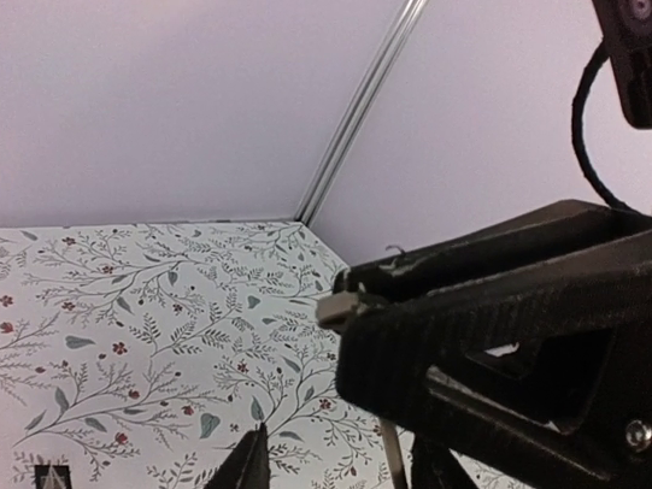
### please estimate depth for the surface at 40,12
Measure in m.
approximately 0.331 m

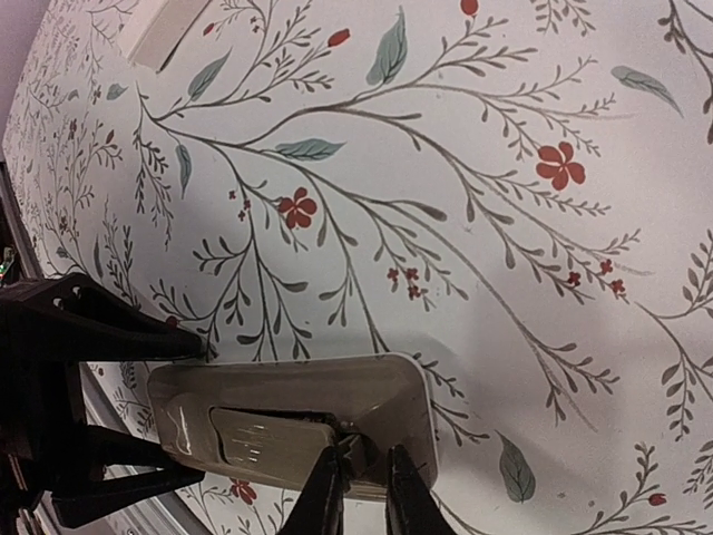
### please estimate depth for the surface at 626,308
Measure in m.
approximately 0.087 m

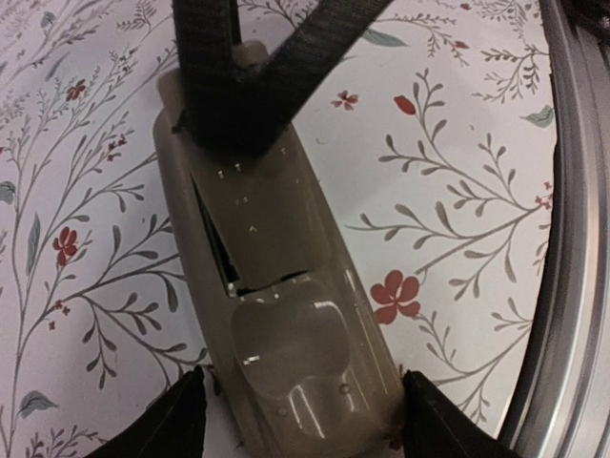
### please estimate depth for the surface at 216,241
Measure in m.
approximately 0.085 m

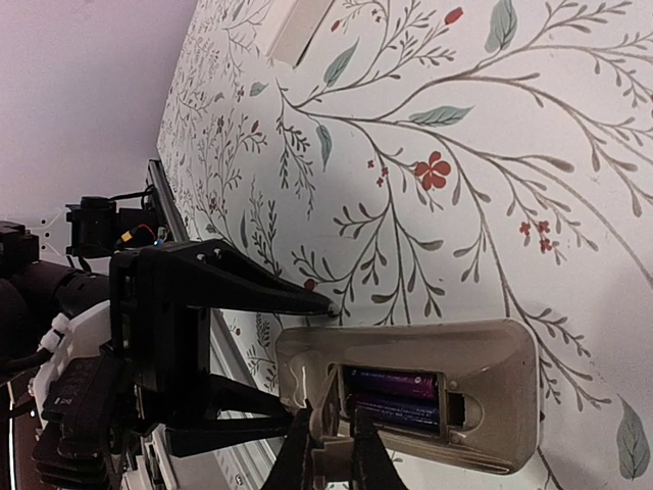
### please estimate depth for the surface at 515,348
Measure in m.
approximately 0.088 m

